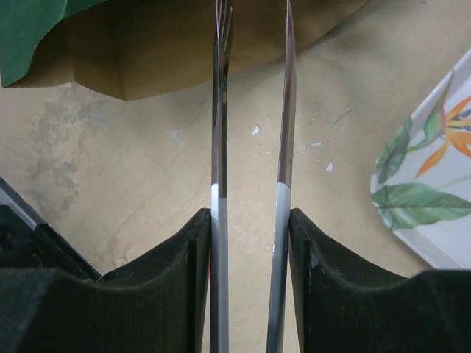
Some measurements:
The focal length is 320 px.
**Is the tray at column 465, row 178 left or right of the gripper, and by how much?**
right: 14.6 cm

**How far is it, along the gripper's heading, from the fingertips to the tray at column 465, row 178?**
5.4 cm

